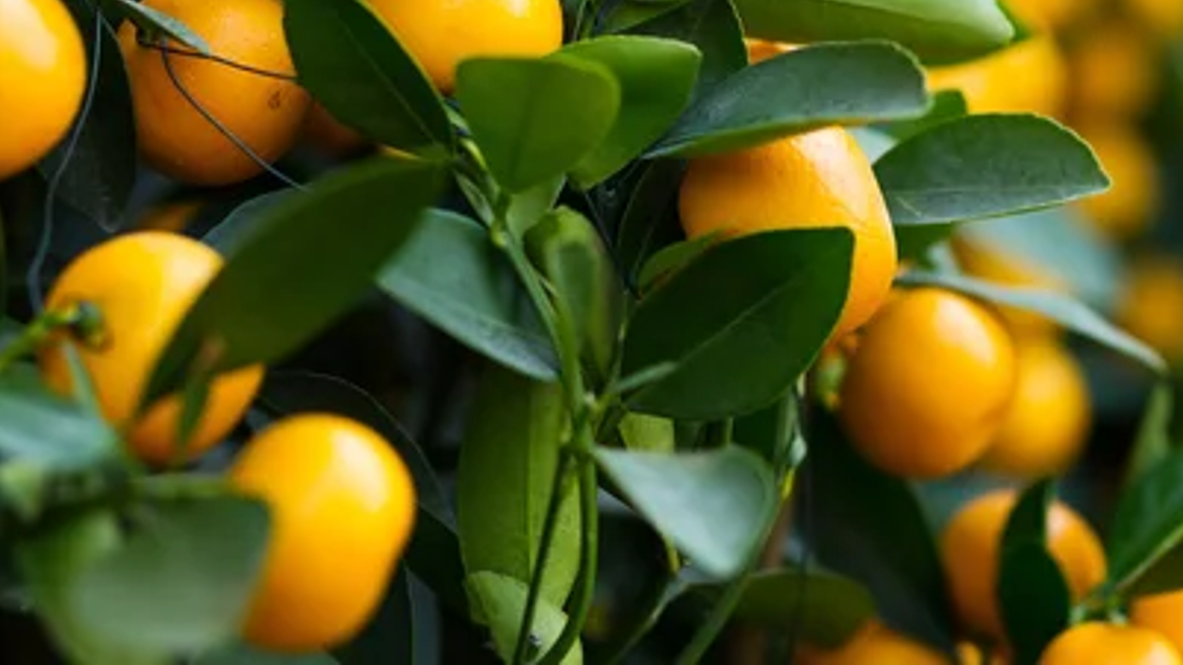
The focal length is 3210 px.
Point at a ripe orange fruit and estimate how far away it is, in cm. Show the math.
Location: (325, 528)
Edges: (310, 648), (334, 416)
Size in the image = √((334 − 310)² + (648 − 416)²) = 233 px
True size ≈ 3.6 cm
Distance from the camera = focal length × true size / size in the image = 3210 × 3.6 / 233 = 49.6 cm
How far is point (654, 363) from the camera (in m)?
0.54
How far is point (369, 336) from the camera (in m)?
0.64
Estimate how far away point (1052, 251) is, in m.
0.84
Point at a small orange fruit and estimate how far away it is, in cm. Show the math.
Location: (139, 336)
Edges: (110, 239), (180, 457)
Size in the image = √((180 − 110)² + (457 − 239)²) = 229 px
True size ≈ 3.6 cm
Distance from the camera = focal length × true size / size in the image = 3210 × 3.6 / 229 = 50.5 cm
